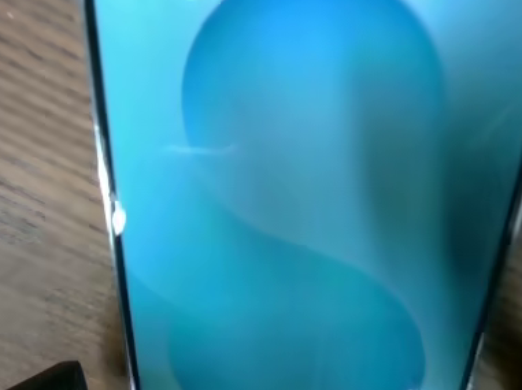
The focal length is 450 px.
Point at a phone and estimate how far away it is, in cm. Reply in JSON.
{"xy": [318, 107], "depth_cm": 7.0}
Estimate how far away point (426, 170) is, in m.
0.075
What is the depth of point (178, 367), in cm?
9.3
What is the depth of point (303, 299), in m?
0.084
